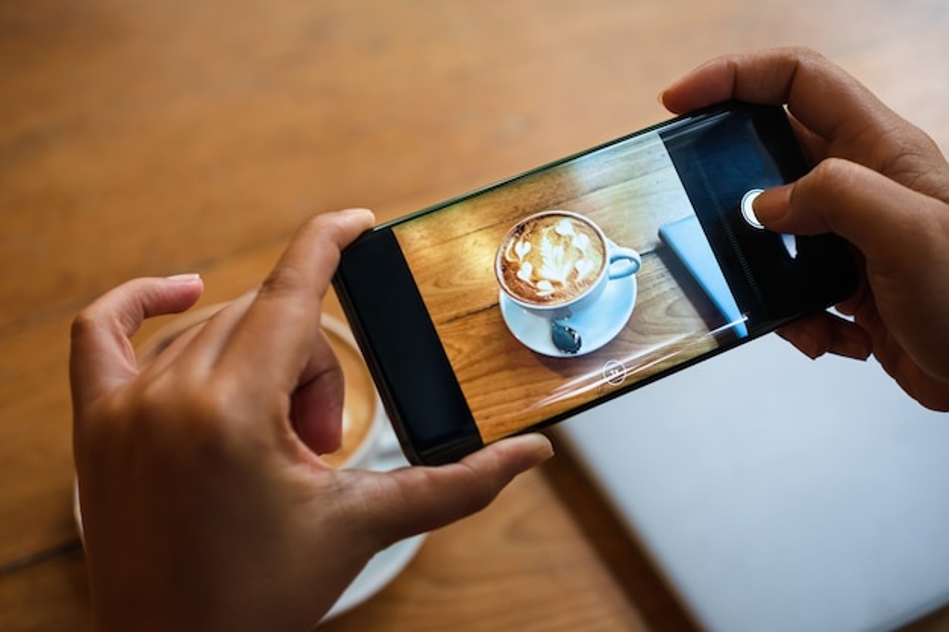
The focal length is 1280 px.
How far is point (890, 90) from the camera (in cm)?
50.3
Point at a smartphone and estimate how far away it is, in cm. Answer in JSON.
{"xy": [584, 281], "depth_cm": 39.3}
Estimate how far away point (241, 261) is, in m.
0.480
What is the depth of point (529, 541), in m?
0.433
